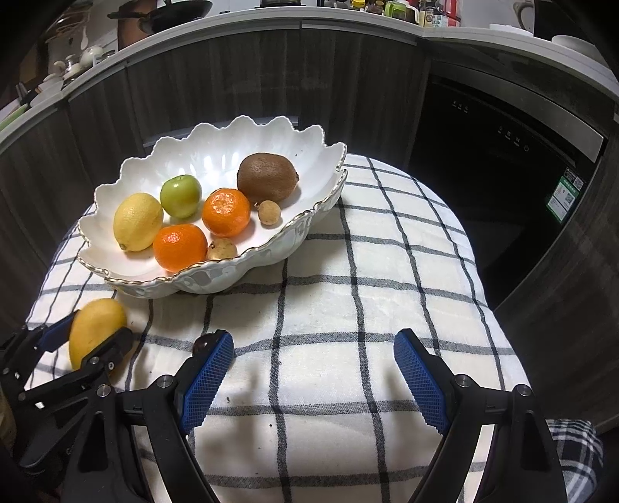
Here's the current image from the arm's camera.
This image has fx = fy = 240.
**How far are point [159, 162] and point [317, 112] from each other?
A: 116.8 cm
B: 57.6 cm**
B

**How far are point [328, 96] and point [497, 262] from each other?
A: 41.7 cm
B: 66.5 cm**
B

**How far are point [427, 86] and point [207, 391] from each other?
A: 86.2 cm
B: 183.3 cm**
A

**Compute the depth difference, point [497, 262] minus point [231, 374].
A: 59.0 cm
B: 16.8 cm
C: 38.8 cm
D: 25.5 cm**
D

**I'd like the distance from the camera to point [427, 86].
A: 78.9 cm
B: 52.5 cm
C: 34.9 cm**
B

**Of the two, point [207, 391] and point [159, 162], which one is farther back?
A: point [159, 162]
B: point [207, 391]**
A

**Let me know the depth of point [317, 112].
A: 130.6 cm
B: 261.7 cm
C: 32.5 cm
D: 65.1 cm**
D

